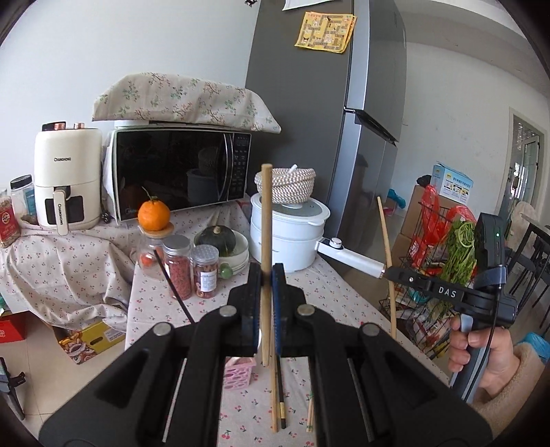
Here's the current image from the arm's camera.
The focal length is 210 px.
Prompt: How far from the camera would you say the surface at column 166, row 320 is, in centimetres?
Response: 37.1 cm

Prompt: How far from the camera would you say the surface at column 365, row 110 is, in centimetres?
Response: 58.5 cm

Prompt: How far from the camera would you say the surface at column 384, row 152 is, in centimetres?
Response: 91.6 cm

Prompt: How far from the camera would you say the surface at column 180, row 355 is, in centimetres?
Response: 6.4 cm

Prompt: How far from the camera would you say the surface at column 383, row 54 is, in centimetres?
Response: 58.5 cm

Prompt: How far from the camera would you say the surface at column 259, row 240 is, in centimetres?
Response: 58.8 cm

